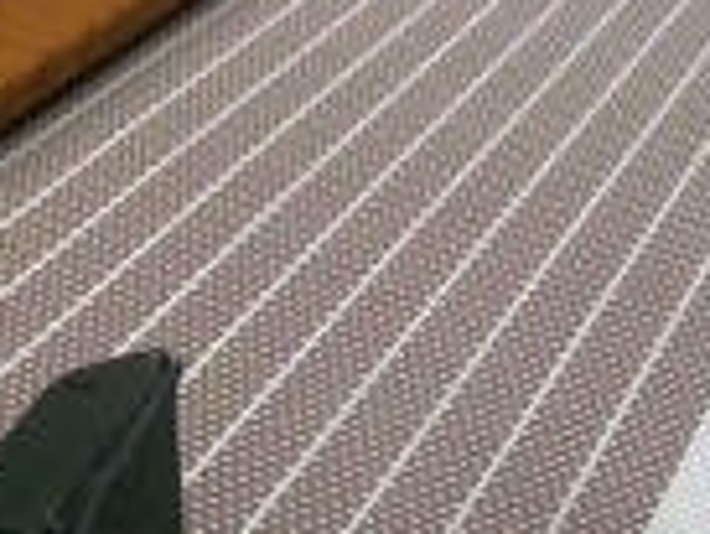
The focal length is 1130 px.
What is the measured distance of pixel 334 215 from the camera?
0.710 ft

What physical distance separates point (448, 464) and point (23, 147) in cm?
11.2

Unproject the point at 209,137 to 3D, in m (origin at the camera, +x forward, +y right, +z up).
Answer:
(0.234, -0.029, 0.026)

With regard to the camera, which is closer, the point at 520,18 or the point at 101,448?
the point at 101,448

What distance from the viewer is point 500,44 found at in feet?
0.870

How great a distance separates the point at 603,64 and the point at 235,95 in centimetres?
8.3

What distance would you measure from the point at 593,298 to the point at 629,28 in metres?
0.097

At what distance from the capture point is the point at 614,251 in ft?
0.693

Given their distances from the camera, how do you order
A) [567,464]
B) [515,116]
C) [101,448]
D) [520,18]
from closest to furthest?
[101,448]
[567,464]
[515,116]
[520,18]

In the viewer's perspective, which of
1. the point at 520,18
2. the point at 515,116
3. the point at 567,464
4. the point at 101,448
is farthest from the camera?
the point at 520,18

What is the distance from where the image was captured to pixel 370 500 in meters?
0.166

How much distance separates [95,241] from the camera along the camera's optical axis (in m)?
0.209

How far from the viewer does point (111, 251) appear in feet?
0.678

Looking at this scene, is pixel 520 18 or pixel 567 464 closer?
pixel 567 464

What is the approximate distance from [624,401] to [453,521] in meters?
0.039

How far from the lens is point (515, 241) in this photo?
213 mm

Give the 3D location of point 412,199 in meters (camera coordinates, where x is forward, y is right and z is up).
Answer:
(0.221, 0.011, 0.013)

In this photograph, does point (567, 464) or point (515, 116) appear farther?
point (515, 116)

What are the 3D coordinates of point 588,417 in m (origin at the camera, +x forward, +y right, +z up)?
(0.180, 0.038, -0.024)

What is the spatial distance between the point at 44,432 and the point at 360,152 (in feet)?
0.497

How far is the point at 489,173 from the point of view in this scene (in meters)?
0.228

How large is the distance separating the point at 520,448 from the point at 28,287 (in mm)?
90

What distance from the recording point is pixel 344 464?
171mm
